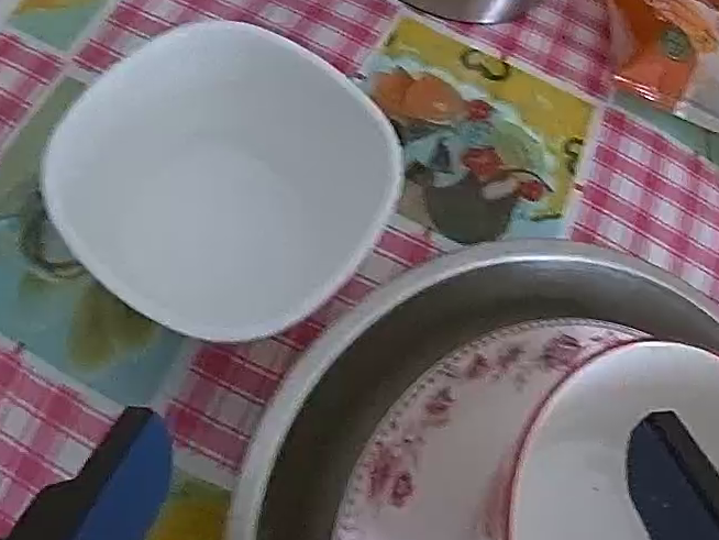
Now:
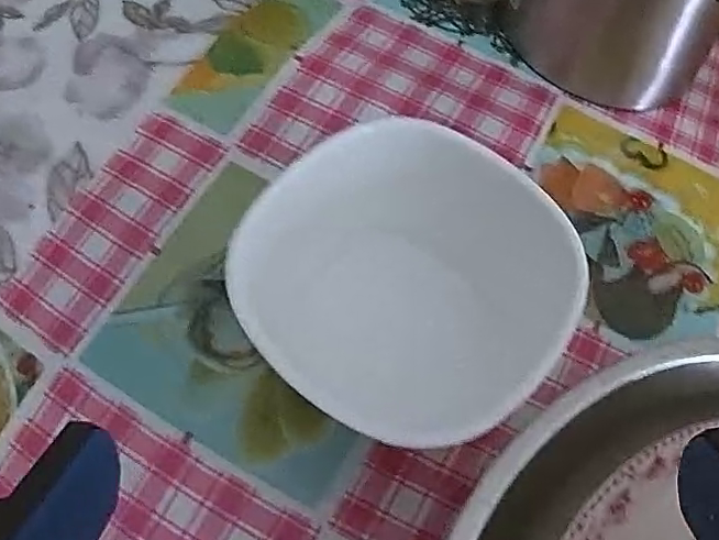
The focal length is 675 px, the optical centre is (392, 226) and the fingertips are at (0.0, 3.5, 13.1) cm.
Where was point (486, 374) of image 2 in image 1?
[295, 271]
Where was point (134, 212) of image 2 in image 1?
out of view
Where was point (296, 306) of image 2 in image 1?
[110, 209]
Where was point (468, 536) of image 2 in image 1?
[275, 431]
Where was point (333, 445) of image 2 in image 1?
[160, 351]
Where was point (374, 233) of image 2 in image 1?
[188, 135]
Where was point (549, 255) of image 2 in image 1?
[362, 154]
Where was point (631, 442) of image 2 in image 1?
[449, 341]
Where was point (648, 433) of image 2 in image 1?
[467, 333]
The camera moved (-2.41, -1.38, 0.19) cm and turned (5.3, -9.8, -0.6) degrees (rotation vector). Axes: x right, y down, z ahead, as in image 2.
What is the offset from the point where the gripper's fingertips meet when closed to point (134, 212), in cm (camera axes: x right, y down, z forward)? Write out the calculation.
Match in image 1: out of view, so can't triangulate
Estimated depth ≈ 28.4 cm
Right of the camera ≈ -11.4 cm
Down from the camera ≈ -0.6 cm
From the fingertips = (right, down, depth) - fingertips = (-11.4, -0.6, 28.4) - (0.0, 3.5, 13.1) = (-11.4, -4.1, 15.3) cm
Between the fingers? no
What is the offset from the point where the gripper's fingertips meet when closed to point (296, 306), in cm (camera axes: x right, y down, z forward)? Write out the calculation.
Match in image 1: (110, 209)
Lens distortion: too large to triangulate
Estimated depth ≈ 25.9 cm
Right of the camera = (x - centre x) * depth / focal length = (296 - 392) * 25.9 / 675 = -3.7 cm
Down from the camera = (y - centre y) * depth / focal length = (306 - 226) * 25.9 / 675 = 3.1 cm
From the fingertips = (right, down, depth) - fingertips = (-3.7, 3.1, 25.9) - (0.0, 3.5, 13.1) = (-3.7, -0.4, 12.8) cm
Between the fingers? no
